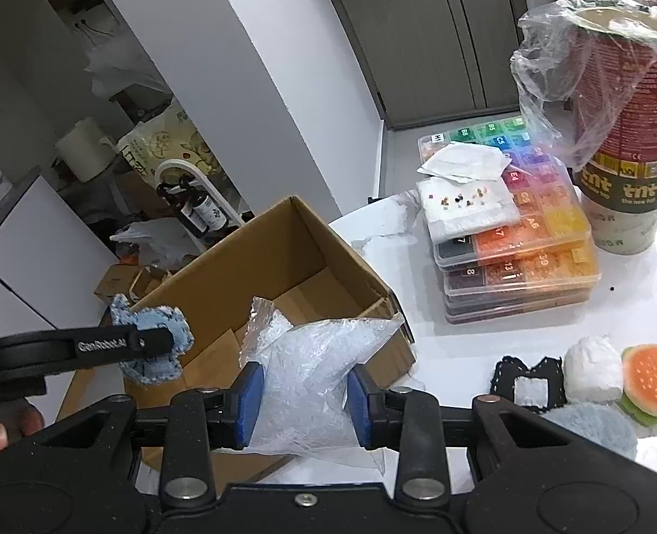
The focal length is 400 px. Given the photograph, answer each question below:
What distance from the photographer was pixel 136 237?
53.53 inches

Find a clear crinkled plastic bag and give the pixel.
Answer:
(311, 377)

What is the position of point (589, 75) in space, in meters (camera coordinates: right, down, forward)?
(0.172, -0.125, 0.202)

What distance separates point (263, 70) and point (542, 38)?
699 mm

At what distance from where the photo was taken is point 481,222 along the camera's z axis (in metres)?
0.297

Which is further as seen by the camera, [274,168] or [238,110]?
[274,168]

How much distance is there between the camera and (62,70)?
5.176 ft

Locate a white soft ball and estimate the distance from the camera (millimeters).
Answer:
(591, 369), 222 millimeters

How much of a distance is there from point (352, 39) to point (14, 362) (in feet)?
5.874

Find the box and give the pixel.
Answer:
(317, 253)

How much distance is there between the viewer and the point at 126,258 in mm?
1614

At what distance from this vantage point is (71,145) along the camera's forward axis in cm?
149.7

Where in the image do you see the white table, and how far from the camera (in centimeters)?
(648, 307), 25.8 centimeters

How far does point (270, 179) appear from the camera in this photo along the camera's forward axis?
3.453 feet

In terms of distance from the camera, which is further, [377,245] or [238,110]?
[238,110]

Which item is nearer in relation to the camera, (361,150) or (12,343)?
(12,343)

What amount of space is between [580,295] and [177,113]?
1.013 metres

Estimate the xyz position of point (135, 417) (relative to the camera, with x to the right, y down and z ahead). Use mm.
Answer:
(-44, 35, 81)

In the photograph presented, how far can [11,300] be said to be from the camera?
1.205m

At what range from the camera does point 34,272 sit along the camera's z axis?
1.323 metres

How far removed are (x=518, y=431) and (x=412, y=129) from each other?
75.30 inches

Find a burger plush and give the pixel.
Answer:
(654, 383)
